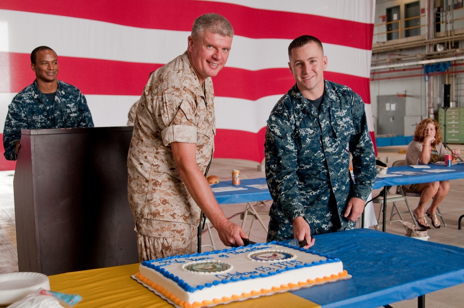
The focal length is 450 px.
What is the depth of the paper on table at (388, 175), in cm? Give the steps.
Opposite edges: (376, 175), (402, 175)
Physical span ≈ 24.7 cm
Span in the image = 402 - 376 = 26 px
Distance from the camera = focal length · physical span / span in the image = 450 · 24.7 / 26 = 427.5 cm
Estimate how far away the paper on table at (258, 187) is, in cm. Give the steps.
Opposite edges: (246, 186), (267, 185)
Physical span ≈ 17.6 cm
Span in the image = √((267 - 246)² + (186 - 185)²) = 21 px
Distance from the camera = focal length · physical span / span in the image = 450 · 17.6 / 21 = 377.1 cm
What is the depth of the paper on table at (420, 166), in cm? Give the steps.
Opposite edges: (409, 166), (429, 166)
Physical span ≈ 22.3 cm
Span in the image = 429 - 409 = 20 px
Distance from the camera = focal length · physical span / span in the image = 450 · 22.3 / 20 = 501.8 cm
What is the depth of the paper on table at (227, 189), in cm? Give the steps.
Opposite edges: (212, 190), (246, 187)
Physical span ≈ 27.9 cm
Span in the image = √((246 - 212)² + (190 - 187)²) = 34 px
Distance from the camera = focal length · physical span / span in the image = 450 · 27.9 / 34 = 369.3 cm
